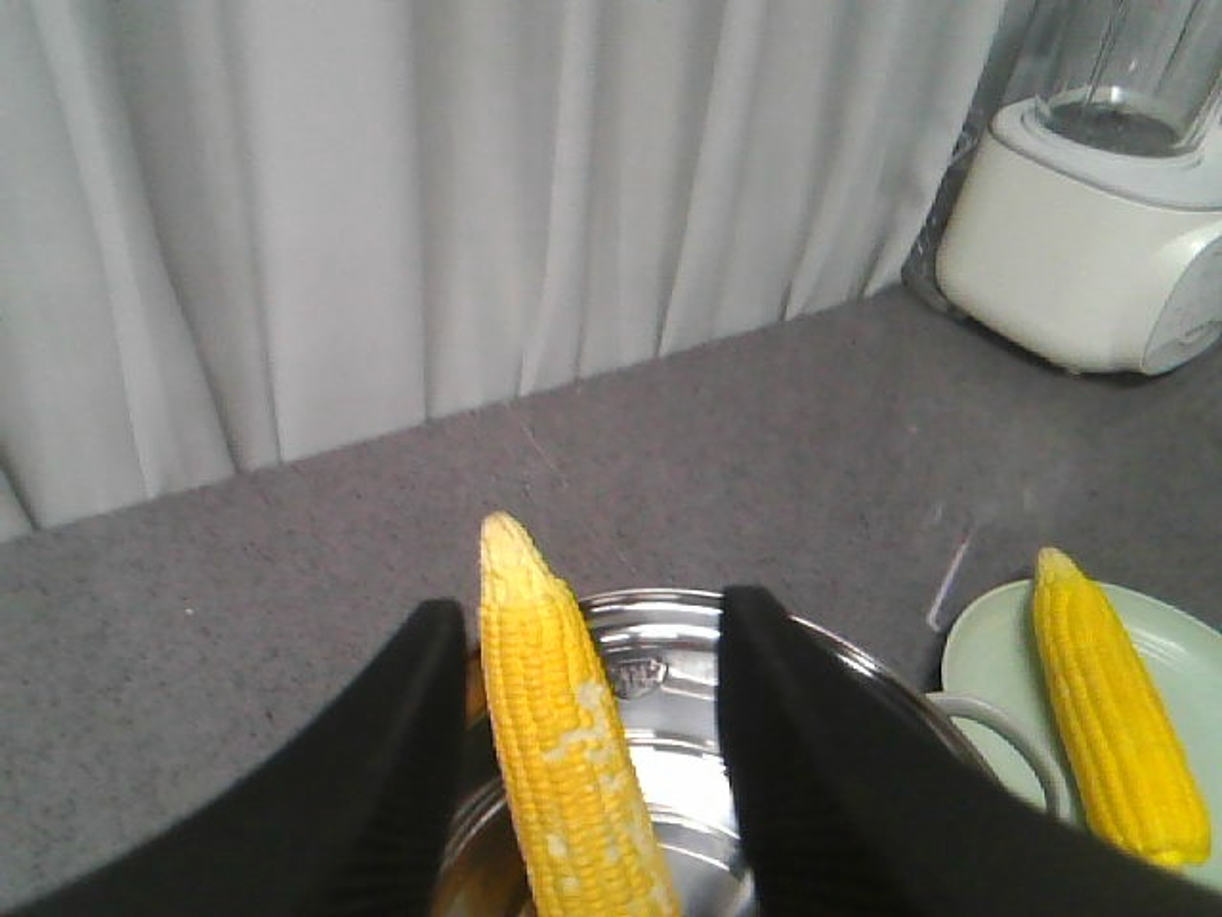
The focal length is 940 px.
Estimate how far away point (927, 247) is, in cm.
84.6
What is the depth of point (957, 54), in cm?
73.3
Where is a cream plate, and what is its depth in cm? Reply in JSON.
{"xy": [990, 660], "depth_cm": 54.4}
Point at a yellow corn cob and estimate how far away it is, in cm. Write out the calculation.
Location: (596, 864)
Edge pixels: (496, 741), (616, 704)
Size in pixels = sqrt((616 - 496)^2 + (741 - 704)^2) = 126 px
True size: about 4.6 cm
Distance from the camera = focal length * true size / size in pixels = 940 * 4.6 / 126 = 34.3 cm
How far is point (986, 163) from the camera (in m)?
0.77
